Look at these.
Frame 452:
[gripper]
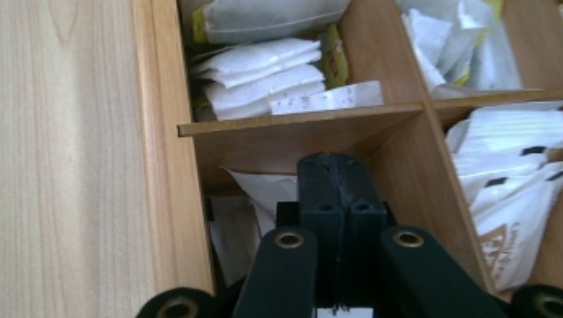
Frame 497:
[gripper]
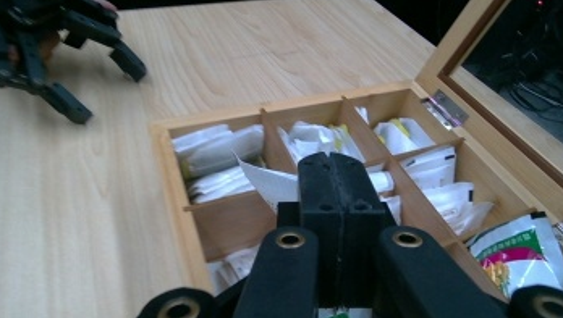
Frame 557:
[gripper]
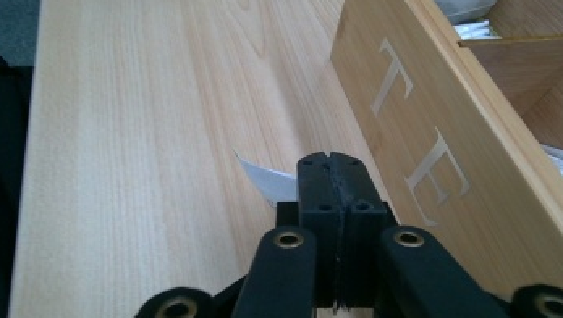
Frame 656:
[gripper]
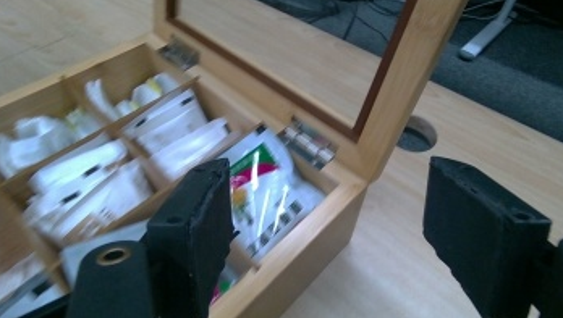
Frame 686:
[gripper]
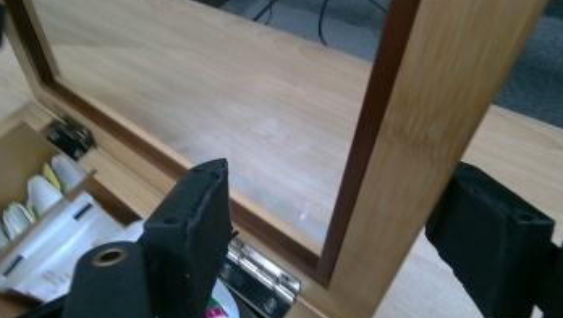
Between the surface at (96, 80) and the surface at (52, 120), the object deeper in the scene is the surface at (96, 80).
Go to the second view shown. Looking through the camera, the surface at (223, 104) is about 14.9 inches away.
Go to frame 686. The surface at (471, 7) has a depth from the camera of 1.8 inches.
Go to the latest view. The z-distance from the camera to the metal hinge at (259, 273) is 5.7 inches.
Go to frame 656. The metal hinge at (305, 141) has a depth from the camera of 8.9 inches.
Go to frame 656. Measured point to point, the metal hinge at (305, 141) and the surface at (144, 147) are 4.3 inches apart.
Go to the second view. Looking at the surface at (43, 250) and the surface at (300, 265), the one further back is the surface at (43, 250).
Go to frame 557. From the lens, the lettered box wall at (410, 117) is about 5.8 inches away.
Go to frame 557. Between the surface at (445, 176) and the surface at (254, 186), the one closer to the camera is the surface at (445, 176).
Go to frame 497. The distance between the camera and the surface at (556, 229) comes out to 8.4 inches.
